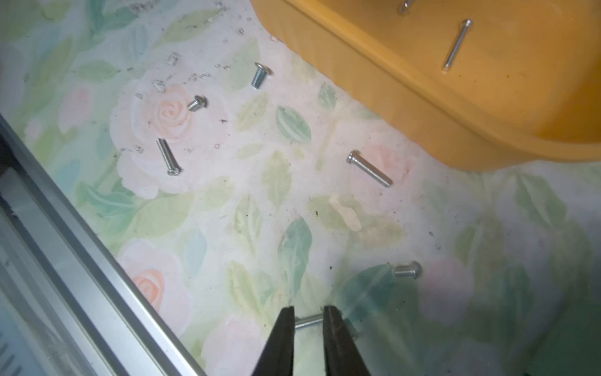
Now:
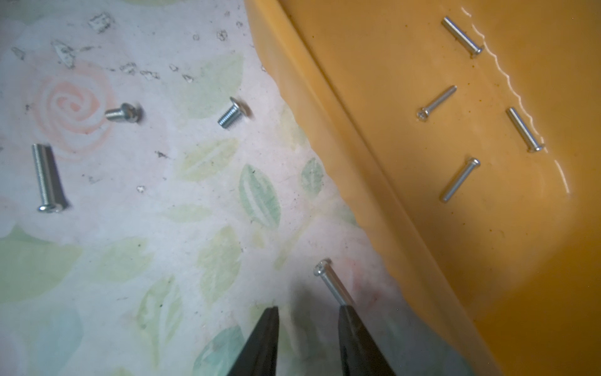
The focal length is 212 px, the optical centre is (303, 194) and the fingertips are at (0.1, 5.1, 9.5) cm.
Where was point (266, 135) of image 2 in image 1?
[286, 81]
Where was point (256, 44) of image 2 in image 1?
[263, 23]
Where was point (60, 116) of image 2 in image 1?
[165, 121]
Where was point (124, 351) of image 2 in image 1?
[232, 249]
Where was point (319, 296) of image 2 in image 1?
[356, 180]
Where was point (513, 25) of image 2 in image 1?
out of view
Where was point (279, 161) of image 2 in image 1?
[299, 95]
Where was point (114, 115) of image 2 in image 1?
[192, 105]
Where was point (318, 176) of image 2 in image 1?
[332, 94]
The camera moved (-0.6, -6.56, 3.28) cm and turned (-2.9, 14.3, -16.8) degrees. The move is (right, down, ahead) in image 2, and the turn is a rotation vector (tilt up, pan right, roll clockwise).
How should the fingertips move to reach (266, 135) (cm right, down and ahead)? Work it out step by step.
Match in image 1: (286, 81)
Lens distortion: small
Without the rotation = (286, 81) rotated by (2.9, -14.3, 16.8) degrees = (268, 55)
Parallax in y = 55 − 135 = -80 px
Pixels from centre = 55 − 194 = -139 px
Depth = (focal length × move down − pixels from centre × move ahead) ÷ parallax = (212 × (-6.56) − (-139) × 3.28) ÷ (-80) = (-1390.72 − (-455.92)) ÷ (-80) = -934.8 ÷ (-80) = 11.7 cm
Right of the camera ≈ -2.0 cm
Down from the camera ≈ -3.0 cm
Offset = (right, down, depth) − fingertips = (-2.0, -3.0, 11.7) − (0.1, 5.1, 9.5) = (-2.1, -8.1, 2.2) cm
Between the fingers? no
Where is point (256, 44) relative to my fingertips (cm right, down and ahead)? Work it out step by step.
Match in image 1: (263, 23)
Lens distortion: small, but non-square pixels can throw off triangulation
Estimated depth ≈ 11.5 cm
Right of the camera ≈ -2.5 cm
Down from the camera ≈ -7.7 cm
Offset = (right, down, depth) − fingertips = (-2.5, -7.7, 11.5) − (0.1, 5.1, 9.5) = (-2.6, -12.8, 2.0) cm
Between the fingers? no
